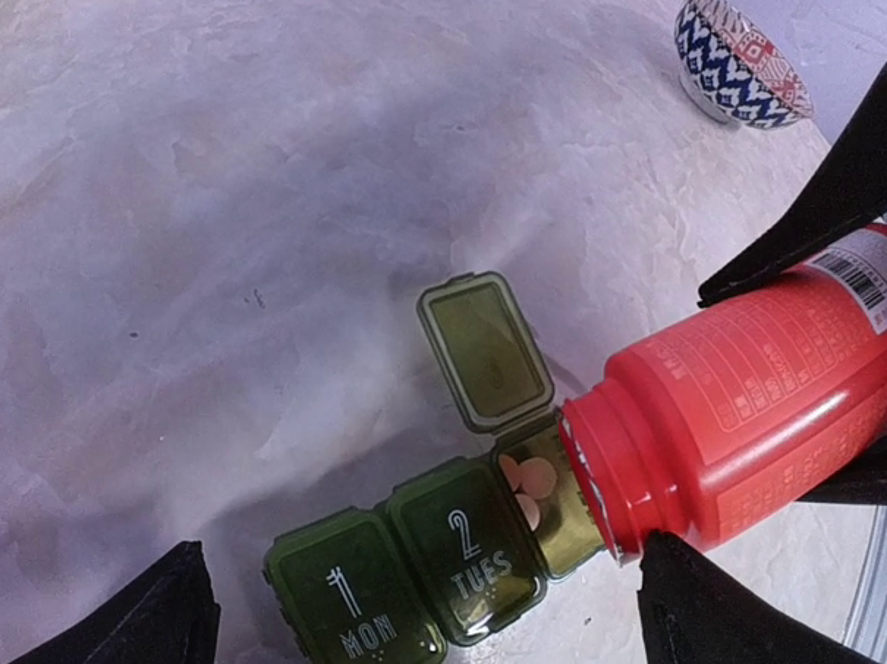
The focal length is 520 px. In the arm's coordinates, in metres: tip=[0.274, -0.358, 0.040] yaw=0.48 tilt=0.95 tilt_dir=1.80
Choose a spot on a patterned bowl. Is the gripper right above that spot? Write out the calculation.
Patterned bowl: at (735, 74)
Spot straight below the gripper: (409, 570)
Gap right in the picture ≈ 0.188 m
Gap up in the picture ≈ 0.230 m
Picture right, in the arm's axes = (cos(yaw), sin(yaw)) = (cos(0.48), sin(0.48)) = (0.887, 0.462)
Picture up, in the arm's axes = (-sin(yaw), cos(yaw)) = (-0.462, 0.887)
Move = gap right · picture right + gap up · picture up = 0.188 · (0.887, 0.462) + 0.230 · (-0.462, 0.887) = (0.060, 0.291) m
New position = tip + move = (0.274, -0.358) + (0.060, 0.291) = (0.334, -0.067) m
Length of the move = √(0.060² + 0.291²) = 0.297 m
Lined up (within 0.02 m)? 0.297 ≥ 0.02, so no
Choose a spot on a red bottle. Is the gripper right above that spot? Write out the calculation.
Red bottle: at (729, 411)
Spot straight below the gripper: (409, 570)
Gap right in the picture ≈ 0.046 m
Gap up in the picture ≈ 0.024 m
Picture right, in the arm's axes = (cos(yaw), sin(yaw)) = (cos(0.48), sin(0.48)) = (0.887, 0.462)
Picture up, in the arm's axes = (-sin(yaw), cos(yaw)) = (-0.462, 0.887)
Move = gap right · picture right + gap up · picture up = 0.046 · (0.887, 0.462) + 0.024 · (-0.462, 0.887) = (0.030, 0.043) m
New position = tip + move = (0.274, -0.358) + (0.030, 0.043) = (0.304, -0.315) m
Length of the move = √(0.030² + 0.043²) = 0.052 m
Lined up (within 0.02 m)? 0.052 ≥ 0.02, so no
